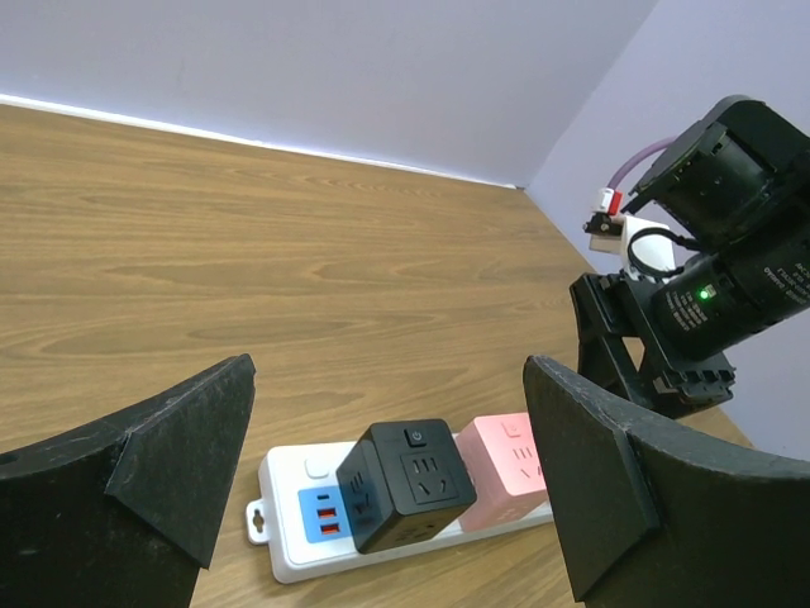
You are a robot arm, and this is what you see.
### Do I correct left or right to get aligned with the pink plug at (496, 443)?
Going by the photo, right.

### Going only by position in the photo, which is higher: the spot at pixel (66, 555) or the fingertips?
In the photo, the fingertips appear higher than the spot at pixel (66, 555).

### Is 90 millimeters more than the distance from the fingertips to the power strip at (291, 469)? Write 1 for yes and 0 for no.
0

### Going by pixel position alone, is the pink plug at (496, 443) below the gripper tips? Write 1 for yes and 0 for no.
1.

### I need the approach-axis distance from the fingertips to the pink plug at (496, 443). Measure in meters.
0.061 meters from the fingertips.

